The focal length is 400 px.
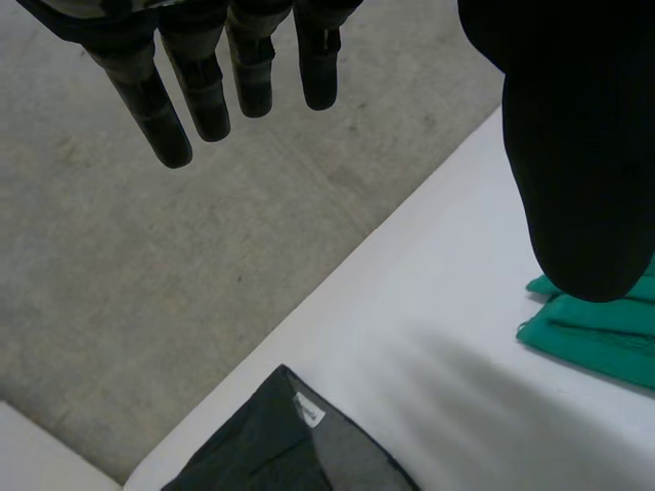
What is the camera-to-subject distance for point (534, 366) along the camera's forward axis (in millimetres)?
240

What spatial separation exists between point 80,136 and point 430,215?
0.510 metres

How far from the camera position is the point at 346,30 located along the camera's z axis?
2.131 ft

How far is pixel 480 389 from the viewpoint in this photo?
0.838 feet

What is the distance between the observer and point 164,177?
1.988 ft

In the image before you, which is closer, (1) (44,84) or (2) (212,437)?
(2) (212,437)

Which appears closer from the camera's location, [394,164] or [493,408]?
[493,408]

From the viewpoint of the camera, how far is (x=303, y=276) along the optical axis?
2.211 ft

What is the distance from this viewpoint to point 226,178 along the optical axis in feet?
2.061

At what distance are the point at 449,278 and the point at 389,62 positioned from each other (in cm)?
44.8

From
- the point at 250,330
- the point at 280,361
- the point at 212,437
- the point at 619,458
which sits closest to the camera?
the point at 619,458

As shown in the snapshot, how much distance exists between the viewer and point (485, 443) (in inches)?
8.84

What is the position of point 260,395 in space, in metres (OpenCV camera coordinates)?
(-0.070, 0.150, 0.409)

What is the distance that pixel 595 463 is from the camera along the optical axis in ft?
0.588

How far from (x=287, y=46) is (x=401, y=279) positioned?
421 mm

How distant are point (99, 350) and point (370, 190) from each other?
499 millimetres

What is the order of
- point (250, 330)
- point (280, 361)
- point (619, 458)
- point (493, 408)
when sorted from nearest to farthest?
1. point (619, 458)
2. point (493, 408)
3. point (280, 361)
4. point (250, 330)

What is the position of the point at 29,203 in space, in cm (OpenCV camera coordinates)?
(-42.6, -6.5, 56.7)

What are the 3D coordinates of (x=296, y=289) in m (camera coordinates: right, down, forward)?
(-0.054, 0.069, 0.673)

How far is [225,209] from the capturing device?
633 mm

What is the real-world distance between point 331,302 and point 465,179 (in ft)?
0.834

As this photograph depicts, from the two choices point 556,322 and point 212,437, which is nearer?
point 556,322

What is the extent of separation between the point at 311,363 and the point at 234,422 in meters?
0.102
